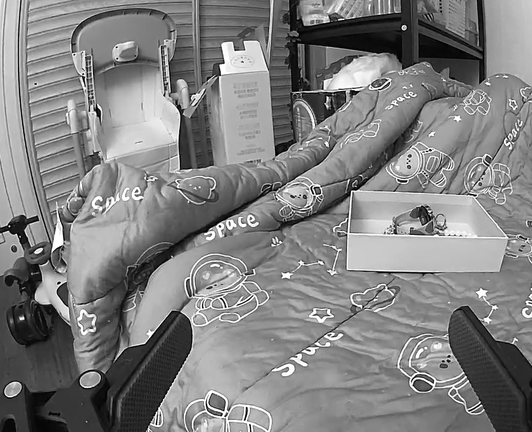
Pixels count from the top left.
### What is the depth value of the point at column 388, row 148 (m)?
0.569

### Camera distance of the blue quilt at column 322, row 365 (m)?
0.233

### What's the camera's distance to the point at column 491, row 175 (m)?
0.466

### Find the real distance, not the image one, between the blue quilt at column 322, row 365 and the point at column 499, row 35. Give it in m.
1.605

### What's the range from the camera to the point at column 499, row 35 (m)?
1.025

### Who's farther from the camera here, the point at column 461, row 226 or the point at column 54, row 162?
point at column 54, row 162

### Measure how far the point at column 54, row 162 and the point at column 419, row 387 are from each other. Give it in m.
1.489

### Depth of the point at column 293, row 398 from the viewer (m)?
0.204

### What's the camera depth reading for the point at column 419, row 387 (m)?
0.196

